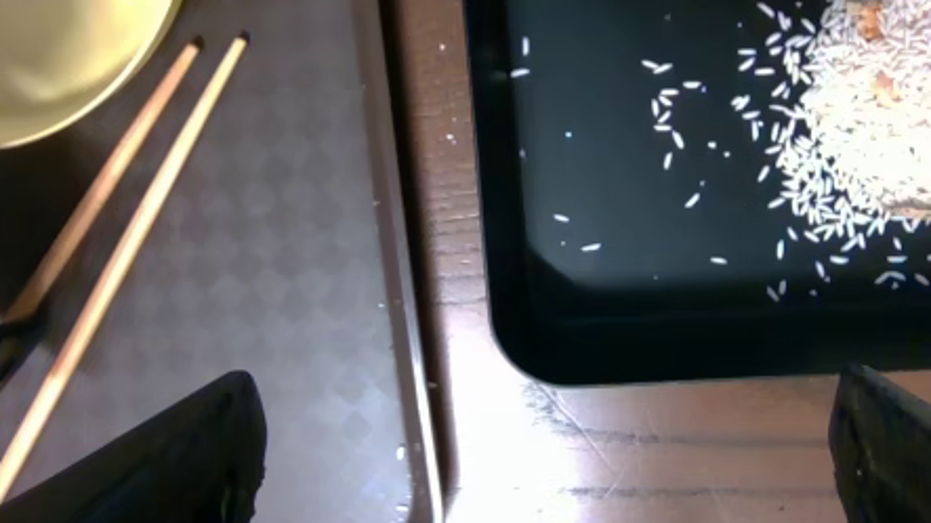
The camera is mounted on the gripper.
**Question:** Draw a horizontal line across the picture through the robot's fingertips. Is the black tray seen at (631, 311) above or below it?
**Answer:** above

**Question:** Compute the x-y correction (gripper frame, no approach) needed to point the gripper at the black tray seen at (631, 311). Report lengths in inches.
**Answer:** right: 1.4 in, down: 3.3 in

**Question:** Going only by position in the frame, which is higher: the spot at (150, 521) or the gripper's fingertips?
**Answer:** the gripper's fingertips

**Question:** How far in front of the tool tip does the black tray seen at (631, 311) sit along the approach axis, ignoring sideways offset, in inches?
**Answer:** 5.7 in

